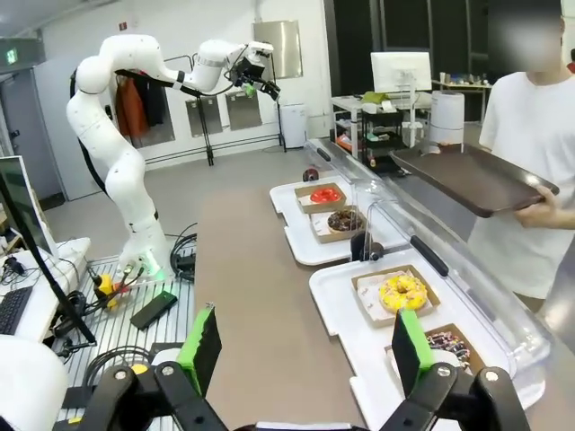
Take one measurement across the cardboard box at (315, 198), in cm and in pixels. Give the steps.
Real size ≈ 14.4 cm
Endpoints: (298, 201), (345, 195)
Size in pixels = √((345 - 298)² + (201 - 195)²) = 47 px
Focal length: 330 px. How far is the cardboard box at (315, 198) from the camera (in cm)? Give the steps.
Distance = focal length × real size / size in pixels = 330 × 14.4 / 47 = 101.1 cm
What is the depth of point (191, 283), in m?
0.914
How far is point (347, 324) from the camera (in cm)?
54.3
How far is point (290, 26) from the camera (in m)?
3.416
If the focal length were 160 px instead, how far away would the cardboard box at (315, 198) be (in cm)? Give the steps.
Distance = focal length × real size / size in pixels = 160 × 14.4 / 47 = 49.0 cm
